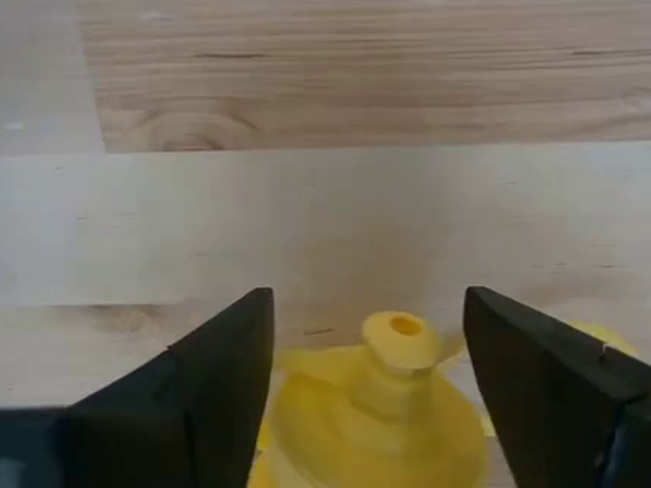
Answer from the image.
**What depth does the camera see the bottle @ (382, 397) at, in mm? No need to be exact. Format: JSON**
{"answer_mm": 91}

